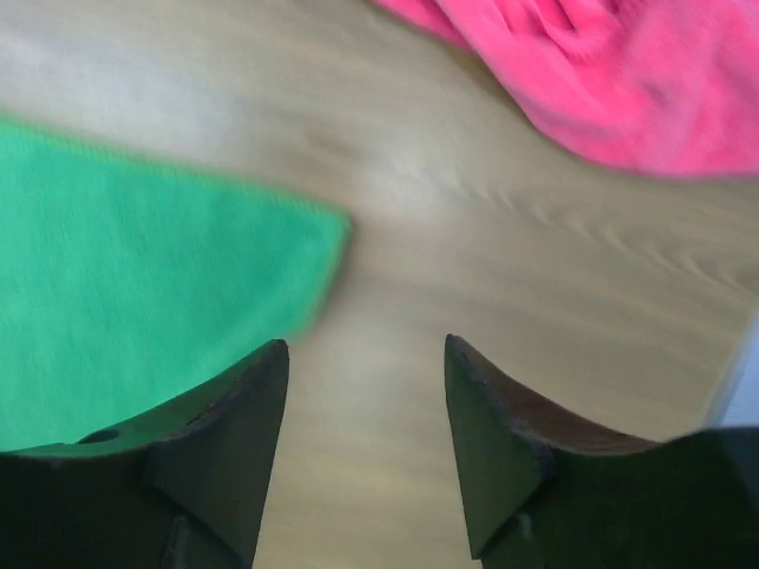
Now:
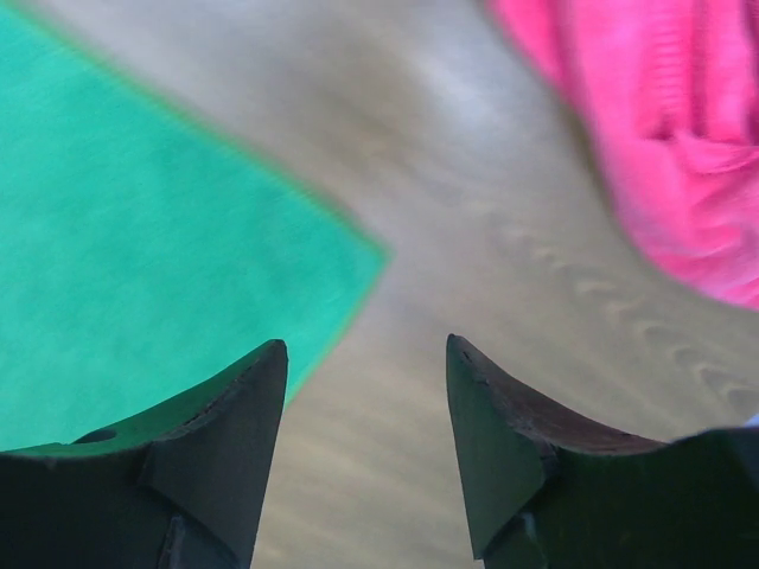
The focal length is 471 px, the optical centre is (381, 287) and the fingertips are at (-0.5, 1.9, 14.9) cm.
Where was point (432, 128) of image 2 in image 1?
[344, 103]
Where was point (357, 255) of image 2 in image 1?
[316, 237]
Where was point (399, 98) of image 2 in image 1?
[308, 88]
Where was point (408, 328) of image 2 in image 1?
[383, 299]
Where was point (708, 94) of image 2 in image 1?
out of view
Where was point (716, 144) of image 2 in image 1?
[586, 27]
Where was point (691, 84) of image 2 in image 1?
out of view
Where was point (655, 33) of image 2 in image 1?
out of view
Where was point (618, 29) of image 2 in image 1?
out of view
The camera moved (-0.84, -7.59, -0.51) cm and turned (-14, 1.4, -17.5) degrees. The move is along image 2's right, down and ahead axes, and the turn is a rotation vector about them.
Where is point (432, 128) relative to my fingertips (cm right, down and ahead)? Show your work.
Same point in image 1: (344, 103)
Lens distortion: small
Without the rotation = (344, 103) rotated by (14, -1.4, 17.5) degrees = (411, -50)
Shift in y = -50 - 128 = -178 px
Pixels from centre = -50 - 287 = -337 px
Depth = (focal length × move down - pixels from centre × move ahead) / shift = (471 × (-7.59) - (-337) × (-0.51)) / (-178) = (-3574.89 - 171.87) / (-178) = -3746.76 / (-178) = 21.0 cm
Right of the camera = (x - centre x) × depth / focal length = (432 - 381) × 21.0 / 471 = 2.3 cm
Down from the camera = (y - centre y) × depth / focal length = (128 - 287) × 21.0 / 471 = -7.1 cm
From the fingertips = (right, down, depth) - fingertips = (2.3, -7.1, 21.0) - (-0.5, 1.9, 14.9) = (2.8, -9.0, 6.1) cm
Would closing now pinch that exact spot? no
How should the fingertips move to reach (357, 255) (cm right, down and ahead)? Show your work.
Same point in image 1: (316, 237)
Lens distortion: small
Without the rotation = (316, 237) rotated by (14, -1.4, 17.5) degrees = (337, 96)
Shift in y = 96 - 255 = -159 px
Pixels from centre = 96 - 287 = -191 px
Depth = (focal length × move down - pixels from centre × move ahead) / shift = (471 × (-7.59) - (-191) × (-0.51)) / (-159) = (-3574.89 - 97.41) / (-159) = -3672.3 / (-159) = 23.1 cm
Right of the camera = (x - centre x) × depth / focal length = (357 - 381) × 23.1 / 471 = -1.2 cm
Down from the camera = (y - centre y) × depth / focal length = (255 - 287) × 23.1 / 471 = -1.6 cm
From the fingertips = (right, down, depth) - fingertips = (-1.2, -1.6, 23.1) - (-0.5, 1.9, 14.9) = (-0.7, -3.5, 8.2) cm
Would closing now pinch that exact spot? no
